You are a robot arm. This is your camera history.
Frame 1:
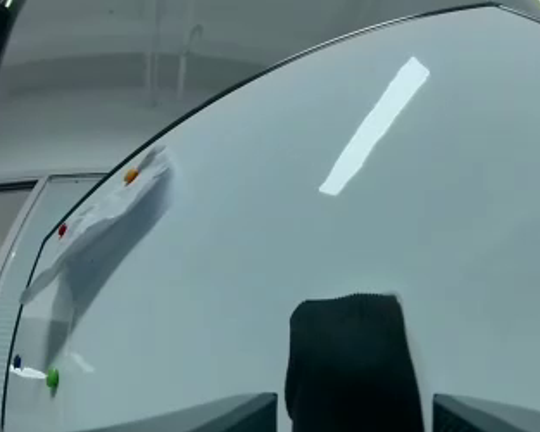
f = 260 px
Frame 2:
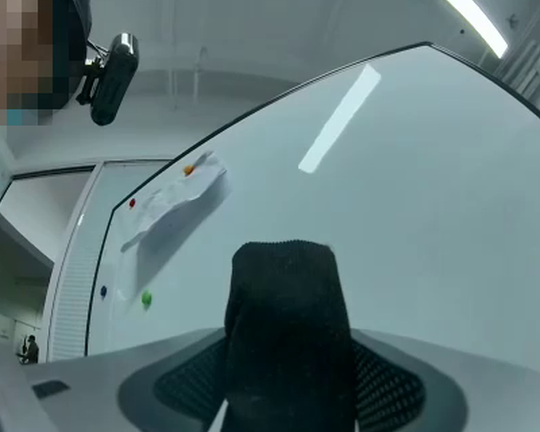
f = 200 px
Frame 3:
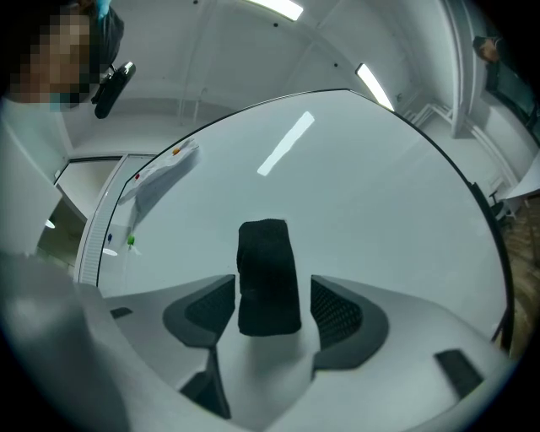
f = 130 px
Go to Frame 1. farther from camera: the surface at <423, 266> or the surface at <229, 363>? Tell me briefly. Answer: The surface at <229, 363>, by depth.
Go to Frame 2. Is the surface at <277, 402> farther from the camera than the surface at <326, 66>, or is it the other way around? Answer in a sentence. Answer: The surface at <326, 66> is more distant.
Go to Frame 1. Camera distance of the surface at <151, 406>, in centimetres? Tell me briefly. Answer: Maybe 17.6 cm.
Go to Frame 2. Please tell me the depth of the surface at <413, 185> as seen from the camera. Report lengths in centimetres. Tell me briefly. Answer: 24.2 cm or so.
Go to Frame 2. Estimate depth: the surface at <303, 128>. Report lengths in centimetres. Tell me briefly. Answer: About 40.9 cm.
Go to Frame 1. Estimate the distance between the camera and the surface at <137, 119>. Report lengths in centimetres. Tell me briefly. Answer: Roughly 177.7 cm.
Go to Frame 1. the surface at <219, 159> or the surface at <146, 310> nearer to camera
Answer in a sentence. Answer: The surface at <146, 310> is closest.
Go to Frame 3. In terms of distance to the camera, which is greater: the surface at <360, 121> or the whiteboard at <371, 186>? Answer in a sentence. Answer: The farther one is the surface at <360, 121>.
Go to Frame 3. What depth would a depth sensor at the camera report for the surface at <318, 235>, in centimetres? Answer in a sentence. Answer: That's 15.2 cm.
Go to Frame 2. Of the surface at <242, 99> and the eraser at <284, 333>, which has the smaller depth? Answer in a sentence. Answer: That would be the eraser at <284, 333>.
